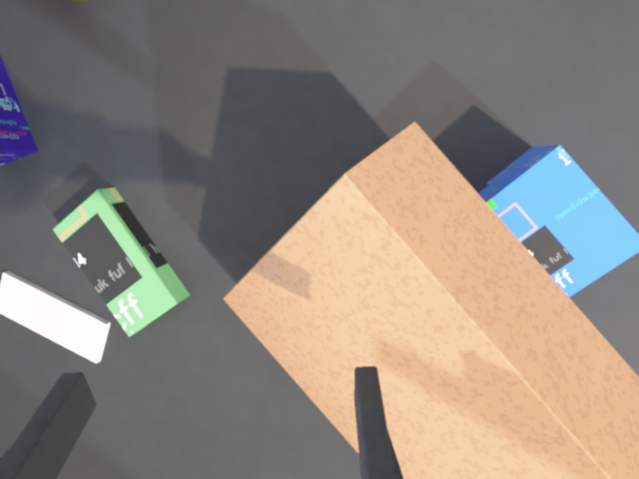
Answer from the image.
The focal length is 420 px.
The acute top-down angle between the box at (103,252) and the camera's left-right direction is 55°.
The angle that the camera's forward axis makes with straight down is 17°.
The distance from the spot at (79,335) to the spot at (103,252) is 68 millimeters.
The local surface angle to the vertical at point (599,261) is 90°.
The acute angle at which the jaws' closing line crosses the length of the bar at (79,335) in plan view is 23°.
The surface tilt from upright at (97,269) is 90°.
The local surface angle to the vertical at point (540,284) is 31°.
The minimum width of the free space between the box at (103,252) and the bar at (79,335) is 19 millimeters.
